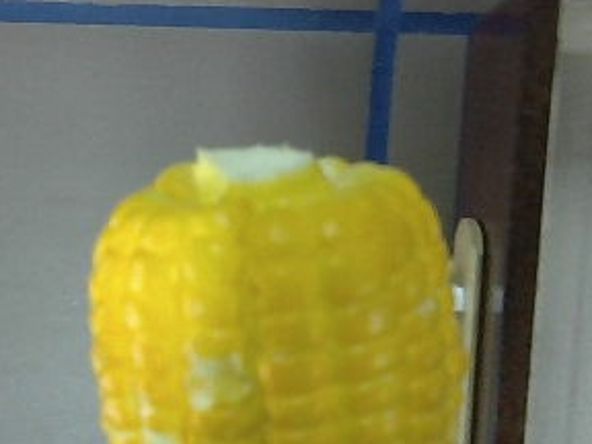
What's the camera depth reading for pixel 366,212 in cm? 11.3
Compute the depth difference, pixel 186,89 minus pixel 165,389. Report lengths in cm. 33.1
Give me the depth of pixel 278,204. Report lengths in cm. 11.1
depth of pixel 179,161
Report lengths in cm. 44.2
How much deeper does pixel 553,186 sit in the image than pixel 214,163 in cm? 32.8
